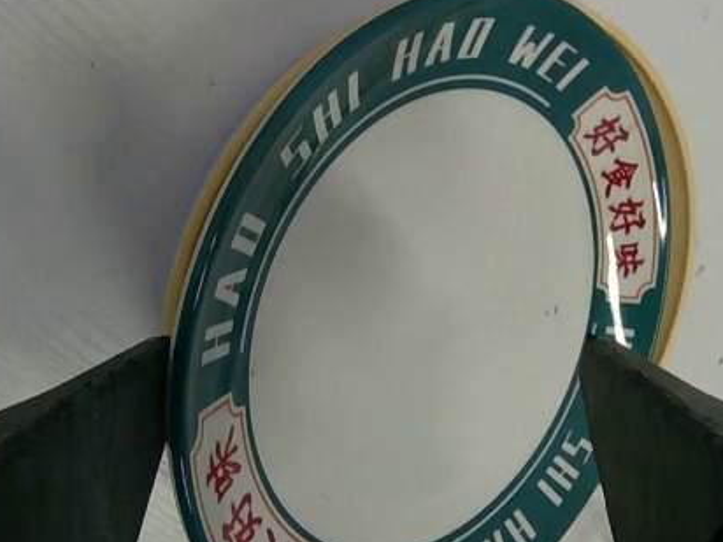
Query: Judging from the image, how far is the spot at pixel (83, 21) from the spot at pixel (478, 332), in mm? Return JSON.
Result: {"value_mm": 151}
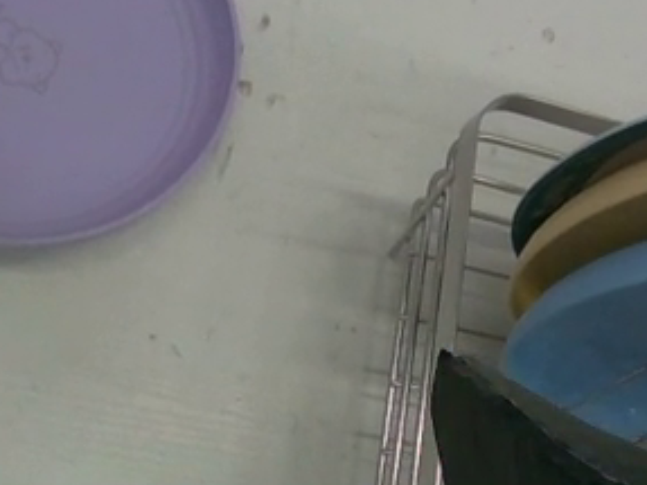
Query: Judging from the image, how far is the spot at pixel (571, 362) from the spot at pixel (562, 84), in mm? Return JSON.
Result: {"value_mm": 197}
